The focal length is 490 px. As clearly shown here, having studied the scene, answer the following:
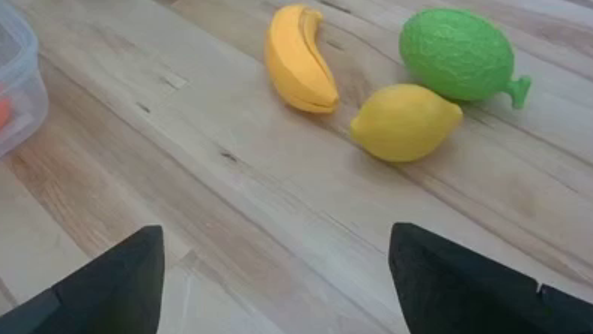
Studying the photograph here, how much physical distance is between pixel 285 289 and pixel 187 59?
0.191 metres

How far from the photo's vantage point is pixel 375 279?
25.7 centimetres

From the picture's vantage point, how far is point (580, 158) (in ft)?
0.964

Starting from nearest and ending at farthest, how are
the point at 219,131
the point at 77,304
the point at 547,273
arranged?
the point at 77,304 → the point at 547,273 → the point at 219,131

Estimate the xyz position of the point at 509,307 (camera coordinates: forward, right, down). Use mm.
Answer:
(72, 29, 19)

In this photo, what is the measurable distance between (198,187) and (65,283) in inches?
8.68

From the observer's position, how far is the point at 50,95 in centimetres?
34.0

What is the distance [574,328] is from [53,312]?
0.067 metres

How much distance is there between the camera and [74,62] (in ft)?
1.177

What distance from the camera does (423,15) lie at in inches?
12.18

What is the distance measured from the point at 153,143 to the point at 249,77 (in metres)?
0.083

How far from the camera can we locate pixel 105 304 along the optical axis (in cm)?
6.7

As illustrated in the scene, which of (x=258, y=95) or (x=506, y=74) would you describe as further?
(x=258, y=95)

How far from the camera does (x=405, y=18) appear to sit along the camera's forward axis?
0.367 meters

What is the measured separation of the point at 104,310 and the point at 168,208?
0.223 m

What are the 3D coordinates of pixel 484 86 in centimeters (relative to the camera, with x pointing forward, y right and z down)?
(29.3, 10.6, -4.7)

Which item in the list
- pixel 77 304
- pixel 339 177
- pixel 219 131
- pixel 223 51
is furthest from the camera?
pixel 223 51

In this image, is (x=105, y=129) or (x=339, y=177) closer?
(x=339, y=177)

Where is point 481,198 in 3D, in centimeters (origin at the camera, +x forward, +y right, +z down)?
(28.1, 10.0, 1.7)

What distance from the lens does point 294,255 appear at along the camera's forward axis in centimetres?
26.5

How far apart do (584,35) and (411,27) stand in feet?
0.419

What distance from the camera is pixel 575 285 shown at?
9.97 inches

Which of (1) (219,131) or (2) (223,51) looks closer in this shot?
(1) (219,131)
